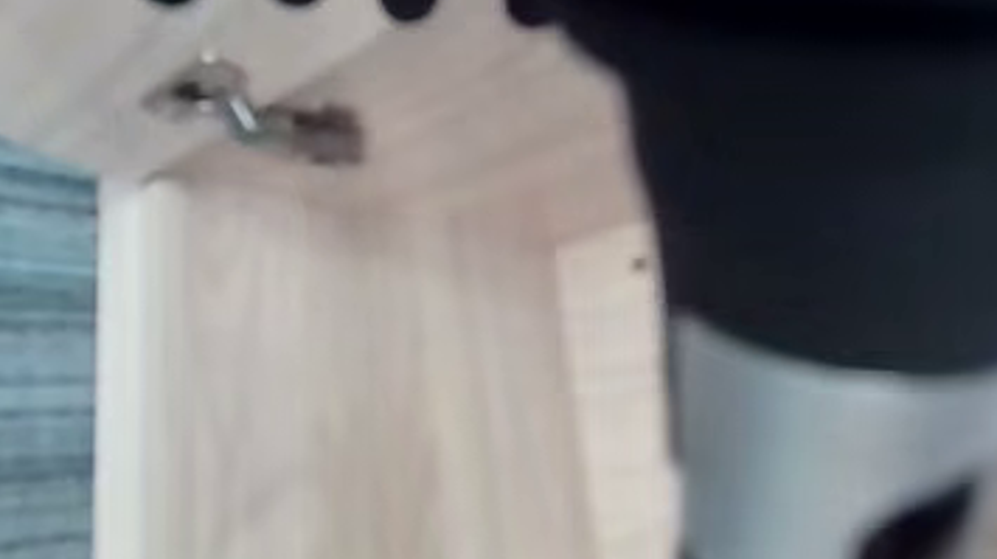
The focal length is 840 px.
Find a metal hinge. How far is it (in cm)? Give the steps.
Pixel: (324, 139)
Edge pixels: (166, 79), (363, 147)
Size in pixels = √((363 − 166)² + (147 − 79)²) = 208 px
True size ≈ 10.0 cm
Distance = focal length × true size ÷ size in pixels = 840 × 10.0 ÷ 208 = 40.4 cm
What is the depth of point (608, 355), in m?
0.640
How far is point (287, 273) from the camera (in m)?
0.497
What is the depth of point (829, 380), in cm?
4.1
